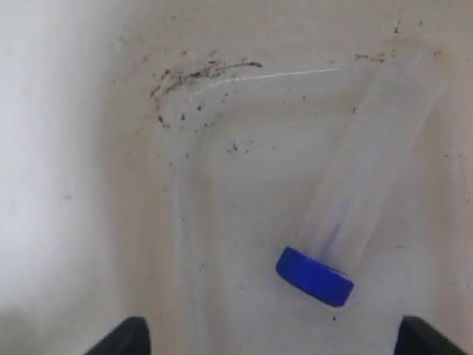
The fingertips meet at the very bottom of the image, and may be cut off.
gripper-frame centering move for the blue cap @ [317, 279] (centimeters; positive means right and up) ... (1.8, -2.1)
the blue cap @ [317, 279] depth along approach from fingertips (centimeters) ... 7.8
